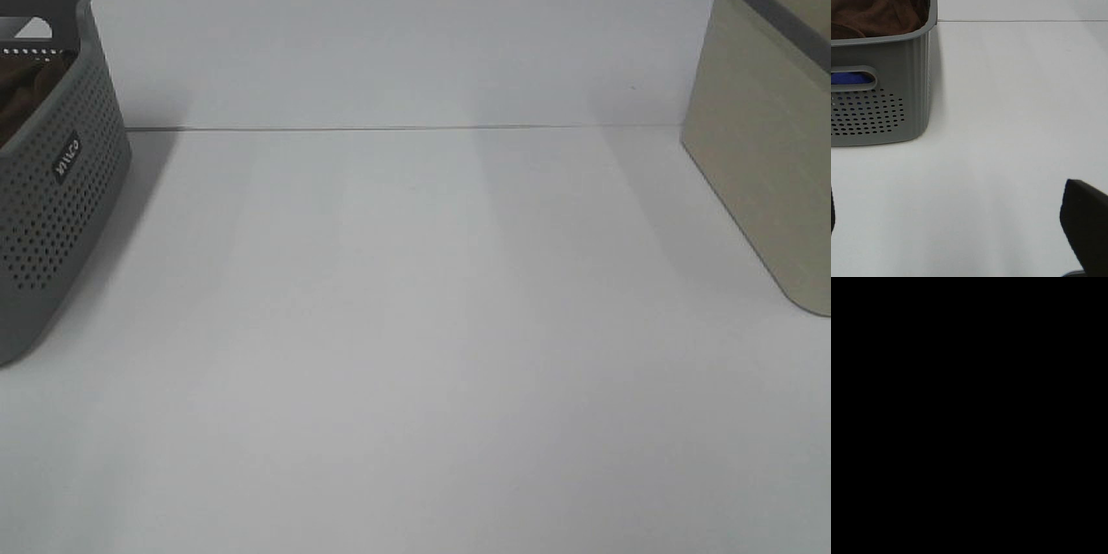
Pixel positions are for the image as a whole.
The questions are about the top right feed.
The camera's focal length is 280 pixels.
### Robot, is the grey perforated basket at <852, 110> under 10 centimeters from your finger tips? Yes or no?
No.

